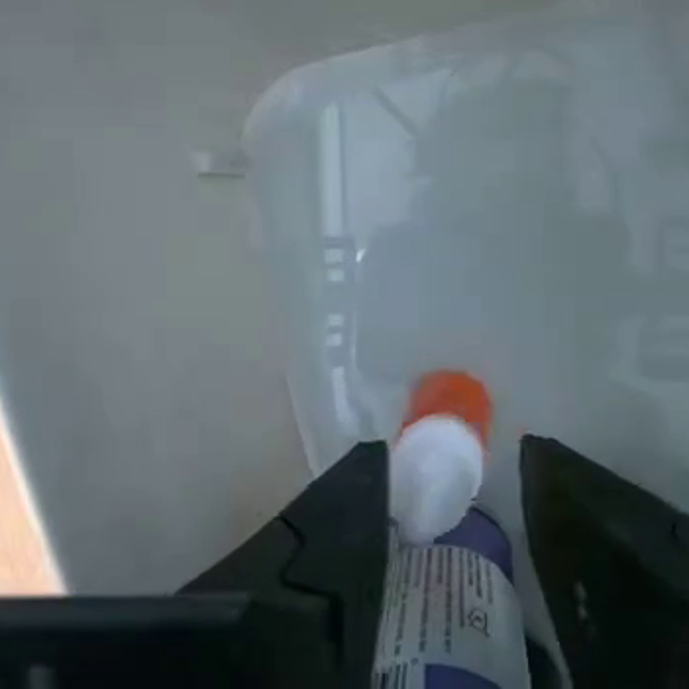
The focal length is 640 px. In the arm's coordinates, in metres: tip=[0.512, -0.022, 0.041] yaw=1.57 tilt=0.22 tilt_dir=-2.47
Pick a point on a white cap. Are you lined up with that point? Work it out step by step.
White cap: pixel (426, 476)
Spot straight below the gripper: (450, 453)
Error right in the image ≈ -0.003 m
Error up in the image ≈ 0.001 m
Image right, in the arm's axes = (cos(yaw), sin(yaw)) = (cos(1.57), sin(1.57)) = (0.001, 1.000)
Image up, in the arm's axes = (-sin(yaw), cos(yaw)) = (-1.000, 0.001)
Move = error right × image right + error up × image up = -0.003 × (0.001, 1.000) + 0.001 × (-1.000, 0.001) = (-0.001, -0.003) m
Goal = tip + move = (0.512, -0.022) + (-0.001, -0.003) = (0.511, -0.025) m
Distance to move = √((-0.001)² + (-0.003)²) = 0.003 m
Lined up (within 0.02 m)? 0.003 < 0.02, so yes
